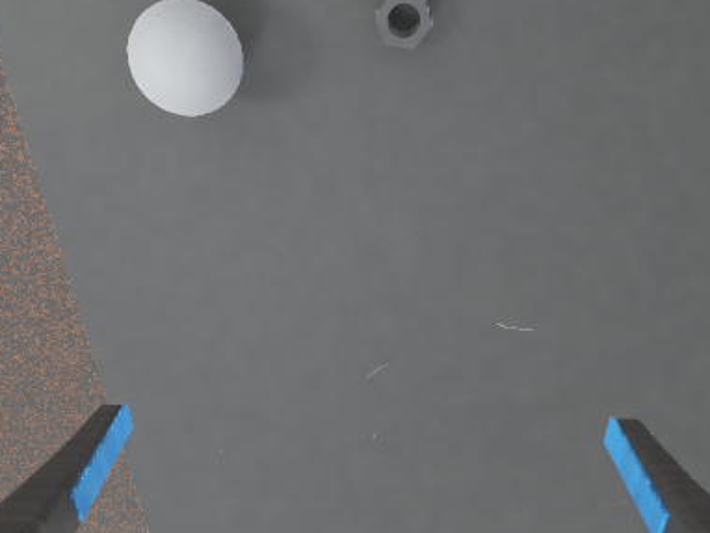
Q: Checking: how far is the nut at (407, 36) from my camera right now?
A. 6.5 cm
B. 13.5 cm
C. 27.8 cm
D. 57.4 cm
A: C.
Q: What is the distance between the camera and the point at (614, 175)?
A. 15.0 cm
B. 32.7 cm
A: B.
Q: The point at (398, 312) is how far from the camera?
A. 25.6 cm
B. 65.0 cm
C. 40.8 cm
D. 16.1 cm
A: C.
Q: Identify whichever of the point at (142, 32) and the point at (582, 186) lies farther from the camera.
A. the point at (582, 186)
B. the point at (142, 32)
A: A.
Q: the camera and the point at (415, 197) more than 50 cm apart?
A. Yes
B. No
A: B.
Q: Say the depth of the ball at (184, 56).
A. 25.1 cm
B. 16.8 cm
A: A.
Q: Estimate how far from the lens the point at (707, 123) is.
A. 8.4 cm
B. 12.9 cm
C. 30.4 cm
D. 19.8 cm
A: C.
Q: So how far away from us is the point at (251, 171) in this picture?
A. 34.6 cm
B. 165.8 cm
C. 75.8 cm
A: A.
